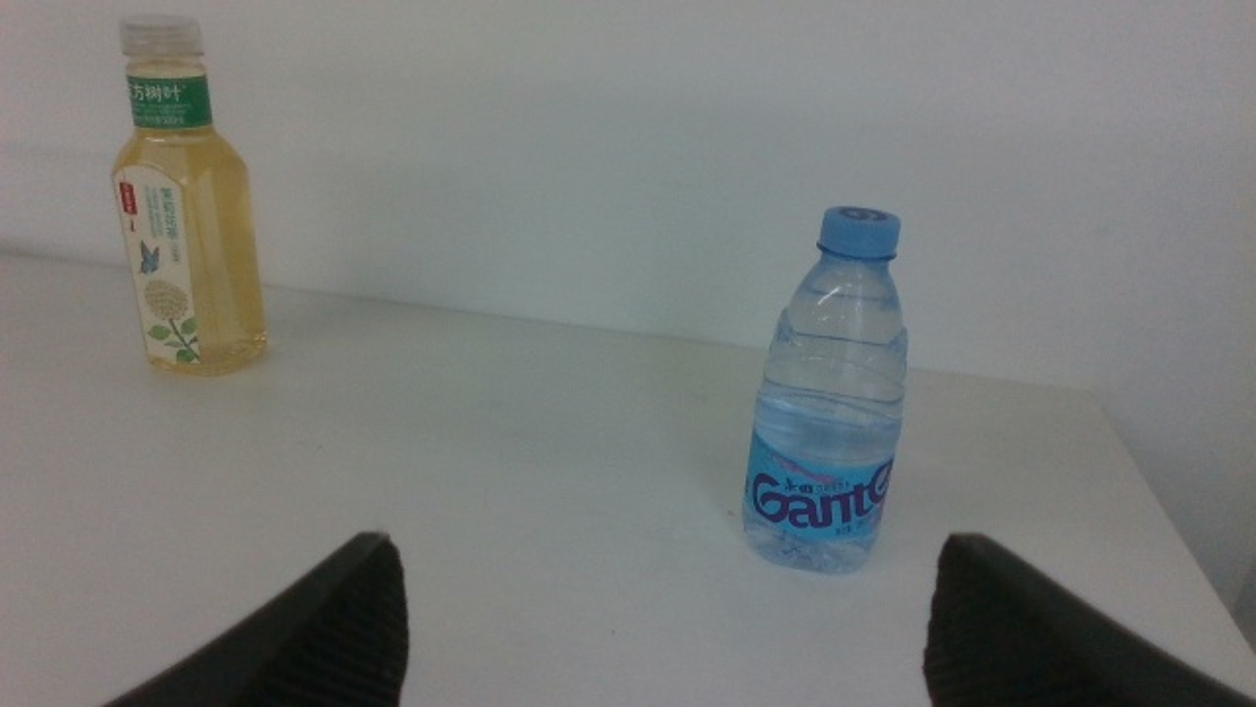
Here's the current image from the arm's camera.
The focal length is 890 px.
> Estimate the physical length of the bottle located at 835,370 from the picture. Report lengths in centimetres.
16.5
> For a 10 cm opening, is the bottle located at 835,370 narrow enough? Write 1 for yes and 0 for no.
1
